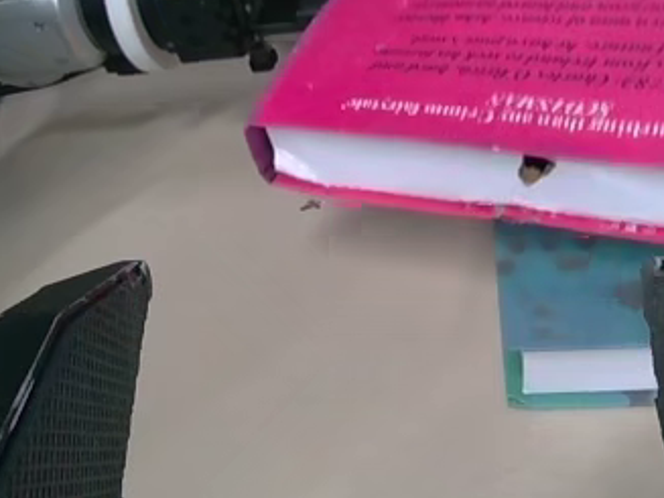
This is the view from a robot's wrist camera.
How much farther away does pixel <157, 11> sit than pixel <626, 214>, in centimeters? Leave out the unit.
Answer: 9.1
Does the camera see pixel <587, 125> from a shorter distance than pixel <407, 370>?
Answer: yes
Check: pixel <500, 478> nearer than 50 cm to camera?
Answer: yes
What depth would a depth sensor at the camera report for pixel <315, 137>, in centimeters? Leave out the unit.
Answer: 24.9
What is the depth value of pixel <342, 17>, in centimeters? Leave out the unit.
Answer: 28.0
Judging from the image, how far is pixel <342, 17> from pixel <157, 11>, in centimeters? Leave out the unit.
Answer: 8.3
